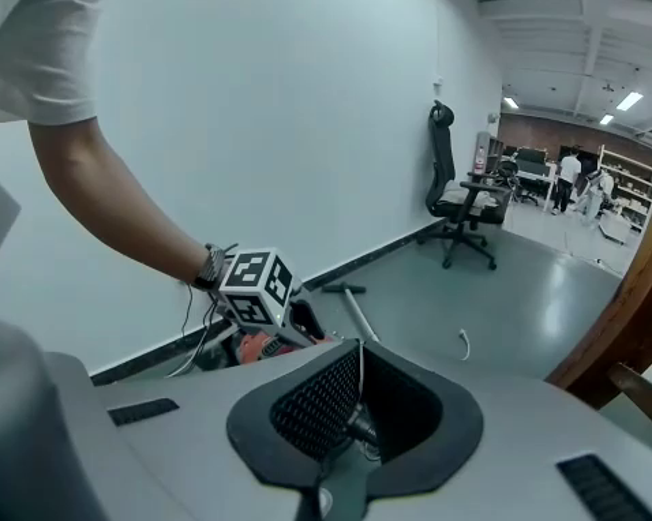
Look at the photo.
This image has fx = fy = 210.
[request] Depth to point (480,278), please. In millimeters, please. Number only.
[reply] 1242
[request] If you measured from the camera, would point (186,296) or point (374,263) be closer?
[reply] point (186,296)
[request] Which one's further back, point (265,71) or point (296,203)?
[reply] point (296,203)
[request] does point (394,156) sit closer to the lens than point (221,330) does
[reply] no
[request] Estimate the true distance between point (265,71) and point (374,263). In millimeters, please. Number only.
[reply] 1318
